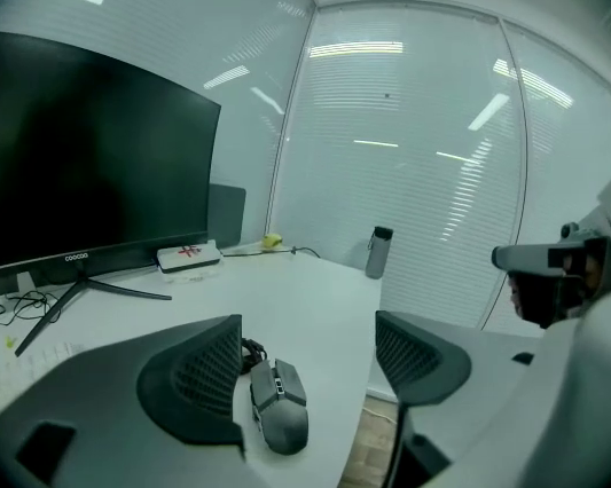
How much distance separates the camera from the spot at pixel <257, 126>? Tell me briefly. 65.7 cm, roughly.
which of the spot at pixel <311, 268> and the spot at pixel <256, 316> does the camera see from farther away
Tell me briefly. The spot at pixel <311, 268>, I'd say.
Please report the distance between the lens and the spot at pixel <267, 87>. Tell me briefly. Approximately 61.0 cm.
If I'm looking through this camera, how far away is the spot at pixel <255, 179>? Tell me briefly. Around 75.7 cm.
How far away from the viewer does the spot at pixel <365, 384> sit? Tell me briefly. I'd say 22.0 cm.
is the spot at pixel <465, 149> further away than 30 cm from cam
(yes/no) Yes.
